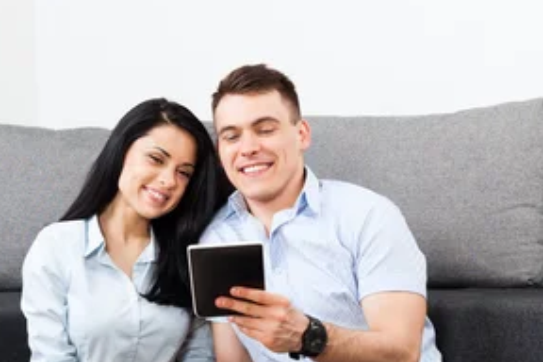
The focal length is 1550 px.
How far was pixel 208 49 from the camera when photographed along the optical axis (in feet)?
14.5

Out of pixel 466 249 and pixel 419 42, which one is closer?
pixel 466 249

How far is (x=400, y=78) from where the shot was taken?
4.09m

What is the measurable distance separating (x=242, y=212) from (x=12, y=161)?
1093 mm

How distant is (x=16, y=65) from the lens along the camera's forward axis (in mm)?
4703

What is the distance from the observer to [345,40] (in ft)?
13.7

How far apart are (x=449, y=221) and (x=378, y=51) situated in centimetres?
86

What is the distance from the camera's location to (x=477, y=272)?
3366mm

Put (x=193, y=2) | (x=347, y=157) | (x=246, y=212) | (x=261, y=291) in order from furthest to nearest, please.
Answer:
(x=193, y=2), (x=347, y=157), (x=246, y=212), (x=261, y=291)

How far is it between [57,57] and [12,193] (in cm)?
100

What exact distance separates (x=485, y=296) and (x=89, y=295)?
2.56 ft

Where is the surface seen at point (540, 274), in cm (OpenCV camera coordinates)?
(58, 20, 335)

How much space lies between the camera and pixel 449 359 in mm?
3029

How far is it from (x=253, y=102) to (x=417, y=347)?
540 mm

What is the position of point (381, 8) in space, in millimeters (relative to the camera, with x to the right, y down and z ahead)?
(292, -456, 4116)

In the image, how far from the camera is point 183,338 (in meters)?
3.08

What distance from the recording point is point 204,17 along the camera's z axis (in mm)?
4431

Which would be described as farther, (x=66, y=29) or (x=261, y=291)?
(x=66, y=29)

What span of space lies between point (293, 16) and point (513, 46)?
67cm

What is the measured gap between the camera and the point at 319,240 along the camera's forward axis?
284 centimetres

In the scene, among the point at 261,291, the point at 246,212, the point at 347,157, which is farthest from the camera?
the point at 347,157

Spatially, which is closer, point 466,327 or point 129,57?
point 466,327

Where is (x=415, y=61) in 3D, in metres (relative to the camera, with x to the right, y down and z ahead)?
(0.38, -0.31, 4.06)
